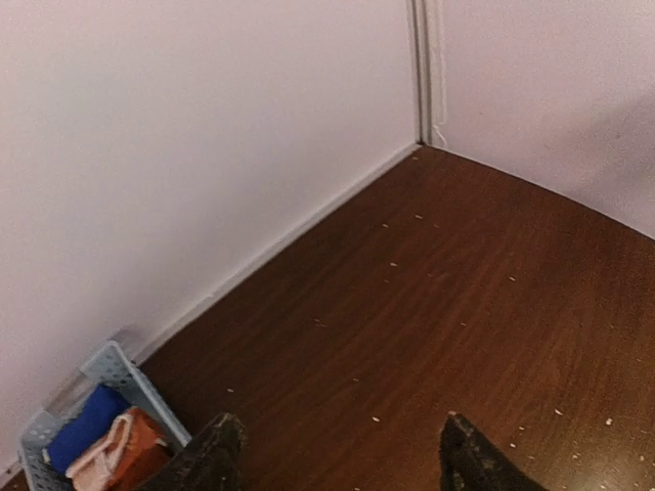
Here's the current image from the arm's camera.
lens-to-point column 122, row 453 distance:
28.0 cm
front-most of point column 85, row 95, point column 423, row 23:
point column 85, row 95
range to point column 266, row 447:
33.1 cm
range to point column 83, row 27:
23.5 cm
measured depth of point column 411, row 28:
57.4 cm
point column 335, row 439 depth estimate:
32.9 cm
estimated 3D distance, point column 423, row 23 to point column 122, row 453:
83.9 cm
